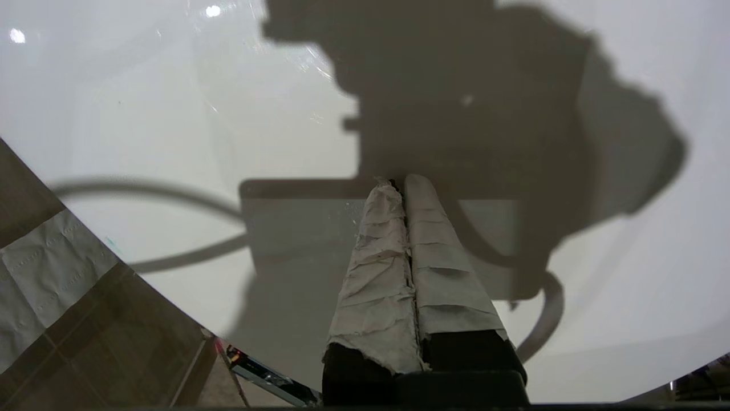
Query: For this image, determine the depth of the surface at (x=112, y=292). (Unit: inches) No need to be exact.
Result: Close to 23 in.
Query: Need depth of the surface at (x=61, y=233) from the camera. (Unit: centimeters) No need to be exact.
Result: It's roughly 39 cm from the lens.
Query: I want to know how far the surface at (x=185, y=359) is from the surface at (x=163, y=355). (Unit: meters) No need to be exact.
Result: Just about 0.08 m.
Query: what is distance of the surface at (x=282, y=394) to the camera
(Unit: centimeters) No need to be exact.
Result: Its depth is about 79 cm.
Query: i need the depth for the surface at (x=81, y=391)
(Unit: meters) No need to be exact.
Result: Approximately 0.51 m.
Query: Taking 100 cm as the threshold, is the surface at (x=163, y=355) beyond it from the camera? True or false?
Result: False.
